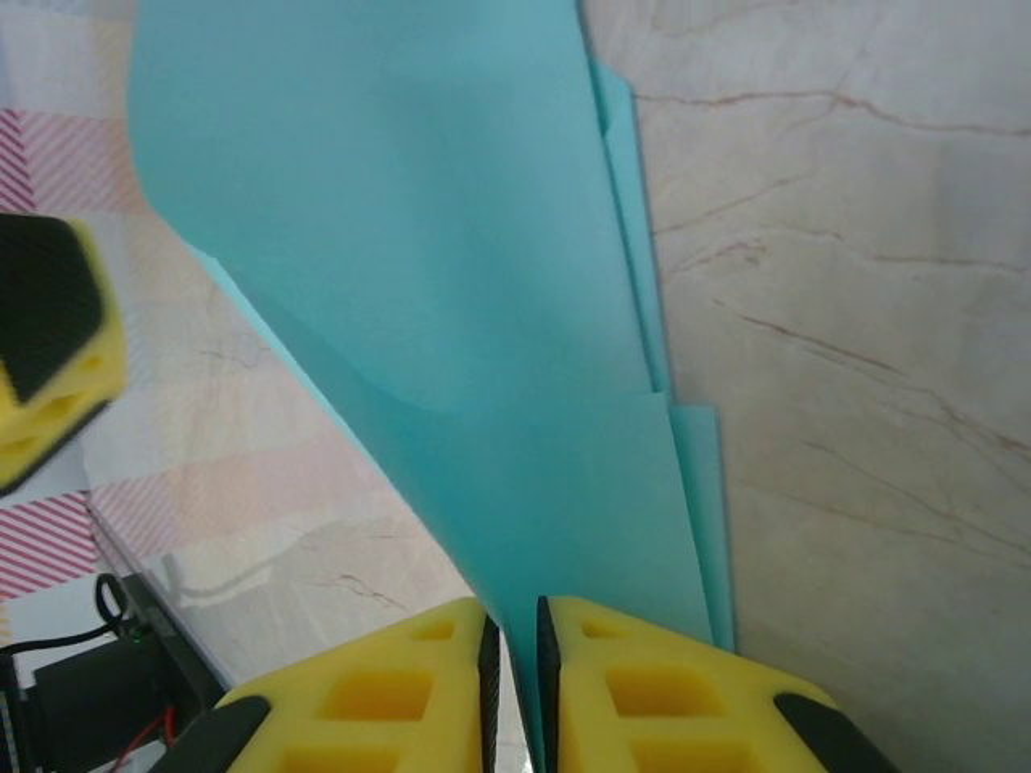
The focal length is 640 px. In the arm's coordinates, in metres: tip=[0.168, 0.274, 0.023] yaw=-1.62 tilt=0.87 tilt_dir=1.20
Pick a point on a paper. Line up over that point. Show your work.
Paper: at (451, 322)
Where the gripper would land: (518, 627)
Error right in the picture ≈ -0.021 m
Error up in the picture ≈ 0.043 m
Picture right, in the arm's axes = (cos(yaw), sin(yaw)) = (cos(-1.62), sin(-1.62)) = (-0.049, -0.999)
Picture up, in the arm's axes = (-sin(yaw), cos(yaw)) = (0.999, -0.049)
Move = error right * picture right + error up * picture up = -0.021 * (-0.049, -0.999) + 0.043 * (0.999, -0.049) = (0.044, 0.019) m
Target = tip + move = (0.168, 0.274) + (0.044, 0.019) = (0.212, 0.293) m
Distance to move = sqrt(0.044^2 + 0.019^2) = 0.048 m
Lined up to begin with (within 0.02 m)? 0.048 >= 0.02, so no
